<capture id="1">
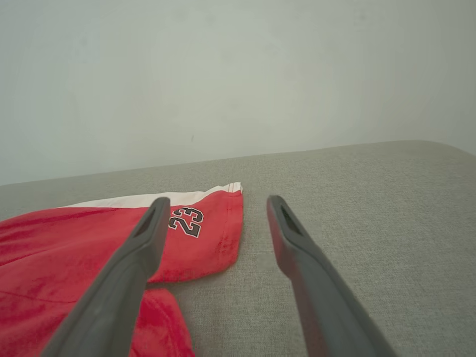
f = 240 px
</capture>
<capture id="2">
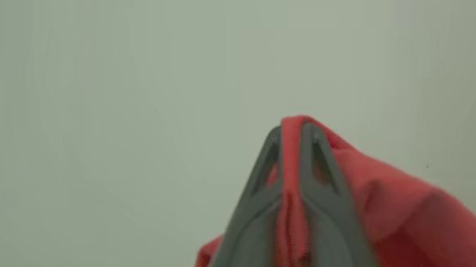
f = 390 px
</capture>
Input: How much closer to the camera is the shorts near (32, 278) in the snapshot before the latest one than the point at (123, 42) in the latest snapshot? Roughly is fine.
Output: 24 cm.
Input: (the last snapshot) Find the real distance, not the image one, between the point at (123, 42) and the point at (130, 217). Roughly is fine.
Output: 19 cm.
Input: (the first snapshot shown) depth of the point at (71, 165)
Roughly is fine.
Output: 65 cm.
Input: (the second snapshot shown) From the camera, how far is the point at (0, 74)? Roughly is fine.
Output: 38 cm.
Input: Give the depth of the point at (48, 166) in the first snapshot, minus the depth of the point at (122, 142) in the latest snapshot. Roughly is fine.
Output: 22 cm.
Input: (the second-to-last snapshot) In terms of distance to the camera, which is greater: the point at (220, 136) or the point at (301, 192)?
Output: The point at (220, 136).
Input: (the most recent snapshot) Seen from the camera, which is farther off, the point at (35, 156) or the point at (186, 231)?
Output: The point at (186, 231).
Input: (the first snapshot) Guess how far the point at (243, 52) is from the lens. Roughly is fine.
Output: 52 cm.
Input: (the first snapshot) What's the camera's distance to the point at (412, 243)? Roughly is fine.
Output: 22 cm.
